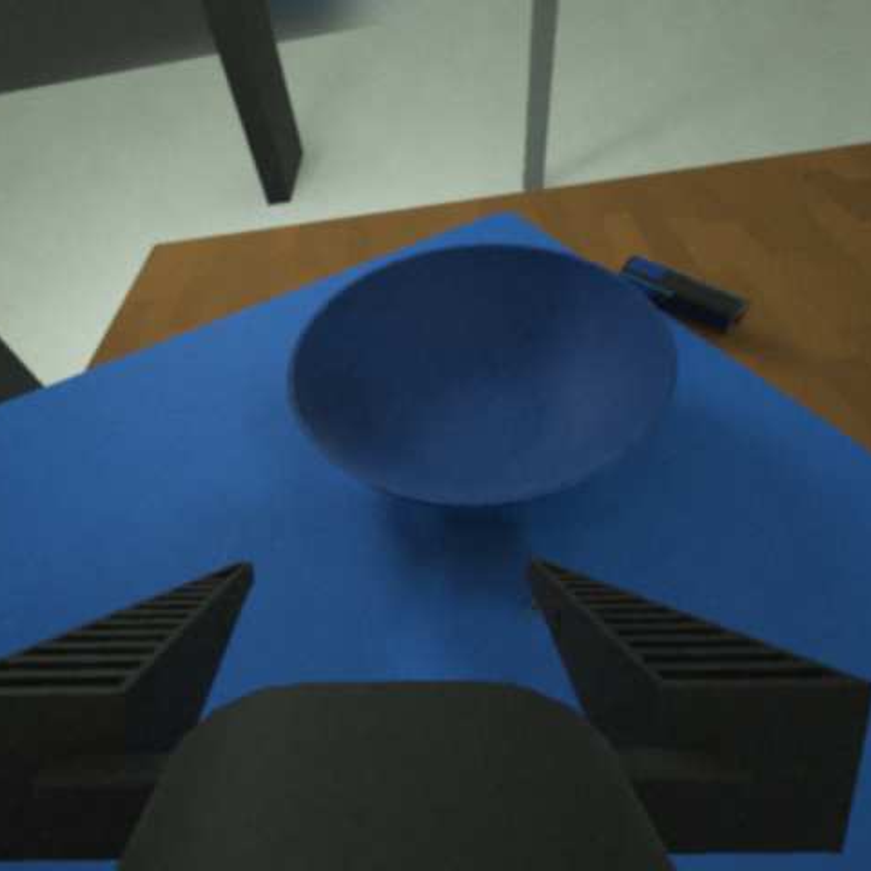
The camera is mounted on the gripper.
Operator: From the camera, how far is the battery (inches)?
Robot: 11.6
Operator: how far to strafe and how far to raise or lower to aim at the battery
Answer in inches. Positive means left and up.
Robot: -6.6, 3.5
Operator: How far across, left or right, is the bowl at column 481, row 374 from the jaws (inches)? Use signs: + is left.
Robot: -2.1
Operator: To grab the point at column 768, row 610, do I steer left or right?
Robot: right
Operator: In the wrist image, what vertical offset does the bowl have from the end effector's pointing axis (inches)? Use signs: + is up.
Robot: 1.8
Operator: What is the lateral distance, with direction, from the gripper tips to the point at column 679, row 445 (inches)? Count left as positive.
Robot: -5.5
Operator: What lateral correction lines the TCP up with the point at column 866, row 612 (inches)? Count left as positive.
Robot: -7.0
